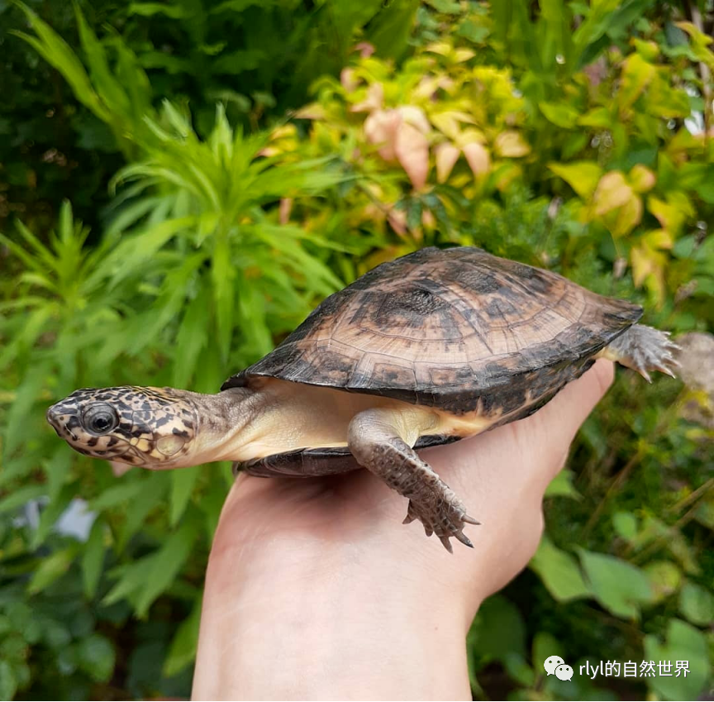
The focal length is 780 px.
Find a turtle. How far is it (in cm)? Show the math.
Pixel: (379, 380)
Endpoints: (77, 450), (667, 336)
Span in pixels = √((667 − 77)² + (450 − 336)²) = 601 px
Actual span ≈ 13.8 cm
Distance = focal length × actual span ÷ span in pixels = 780 × 13.8 ÷ 601 = 17.9 cm
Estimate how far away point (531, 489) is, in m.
0.211
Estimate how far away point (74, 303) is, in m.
0.230
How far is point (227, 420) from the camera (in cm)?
17.9
